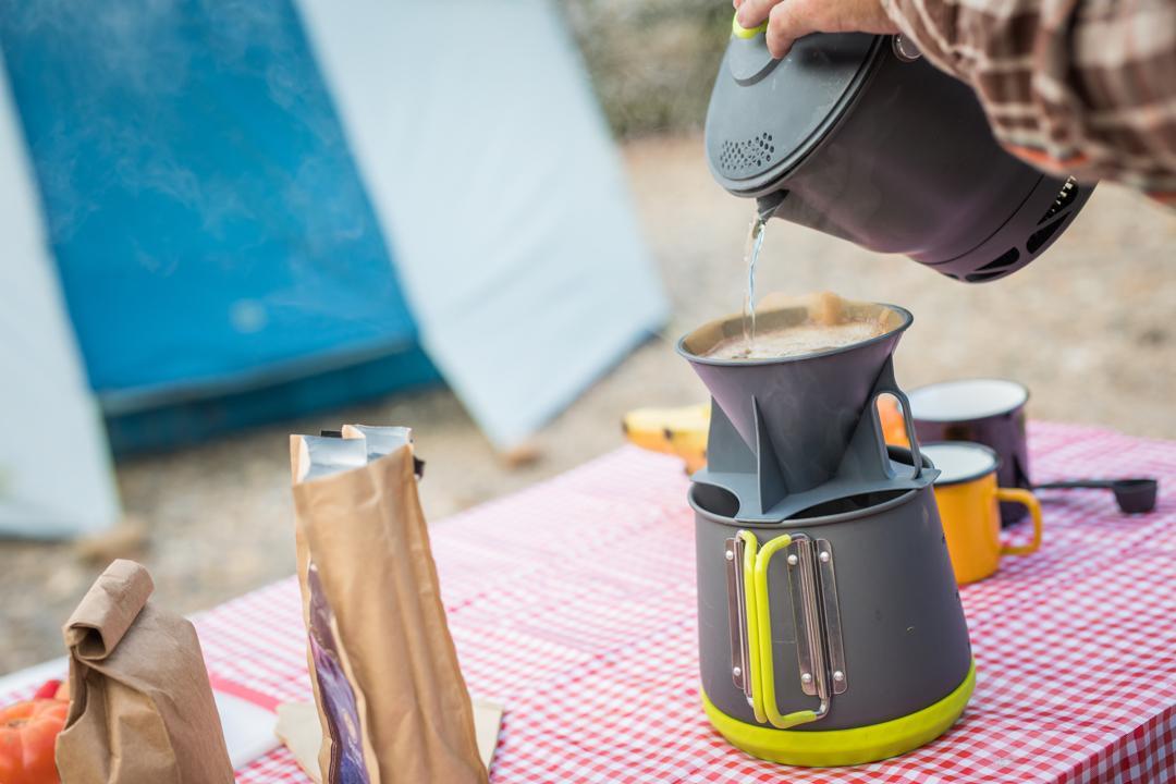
Work out how far the purple enamel mug seen at (980, 425) is from the camera's viewpoint. Roughly is fine. 45in
What is the depth value of the kettle lid seen at (779, 102)? Roughly is fine. 35in
Taking depth into account, what's the distance between the kettle lid seen at (779, 102) and the yellow enamel mug seen at (975, 507)? Roughly is fine. 12in
Based on this photo, what's the distance between the spot at pixel (669, 575) and the purple enamel mug seen at (980, 425)? Roughly is fine. 9in
